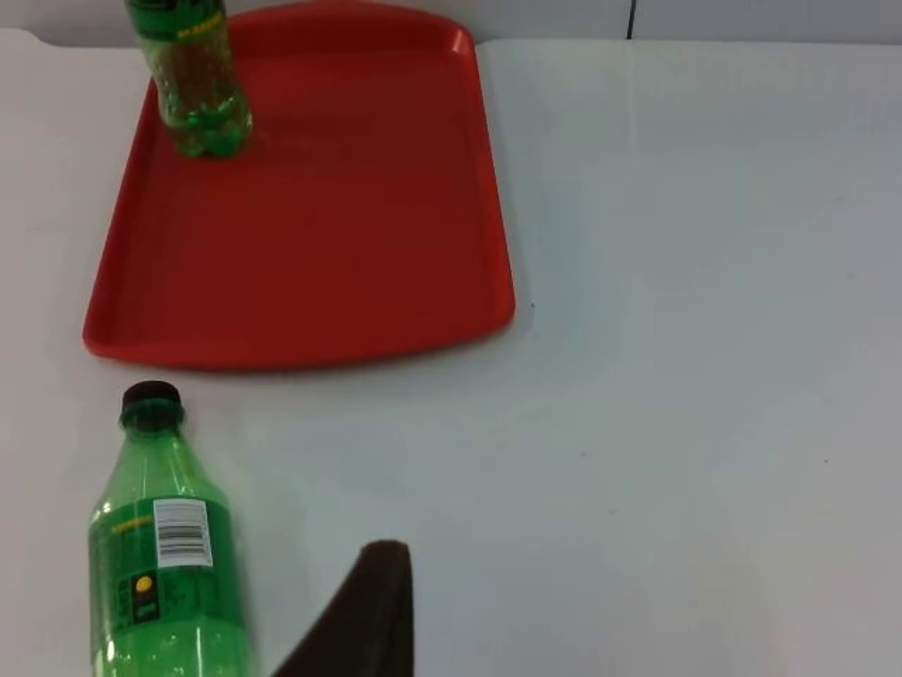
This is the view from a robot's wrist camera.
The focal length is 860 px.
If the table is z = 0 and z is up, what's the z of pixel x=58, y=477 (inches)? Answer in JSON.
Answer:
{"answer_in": 0.0}
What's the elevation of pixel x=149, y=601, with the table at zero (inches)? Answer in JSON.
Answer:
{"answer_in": 2.0}
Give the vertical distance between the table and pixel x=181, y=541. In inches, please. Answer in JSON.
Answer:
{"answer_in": 1.9}
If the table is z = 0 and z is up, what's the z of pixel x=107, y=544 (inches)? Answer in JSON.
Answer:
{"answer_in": 1.9}
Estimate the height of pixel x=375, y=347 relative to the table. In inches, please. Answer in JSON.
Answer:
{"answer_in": 0.6}
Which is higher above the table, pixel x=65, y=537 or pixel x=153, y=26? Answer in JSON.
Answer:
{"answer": "pixel x=153, y=26"}
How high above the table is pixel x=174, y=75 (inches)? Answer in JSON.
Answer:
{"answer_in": 2.6}
